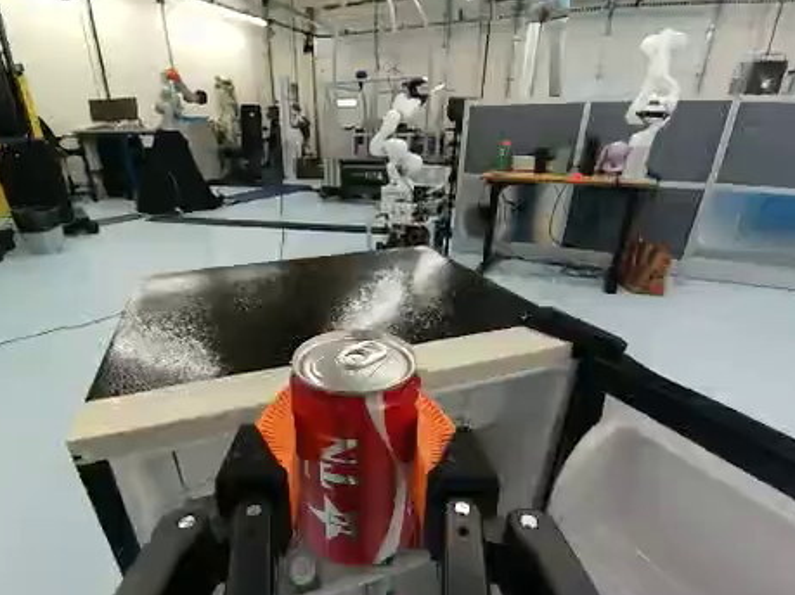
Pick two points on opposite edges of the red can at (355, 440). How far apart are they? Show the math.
Real size: about 10.3 cm
Endpoints: (355, 332), (355, 563)
Apparent size = 563 - 332 = 231 px
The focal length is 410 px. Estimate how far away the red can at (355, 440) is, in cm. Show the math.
Depth = focal length * real size / apparent size = 410 * 10.3 / 231 = 18.3 cm
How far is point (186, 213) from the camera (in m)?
5.237
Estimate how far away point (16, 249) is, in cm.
371.8
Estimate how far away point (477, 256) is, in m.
3.432
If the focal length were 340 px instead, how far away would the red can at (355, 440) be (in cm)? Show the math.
Depth = focal length * real size / apparent size = 340 * 10.3 / 231 = 15.2 cm
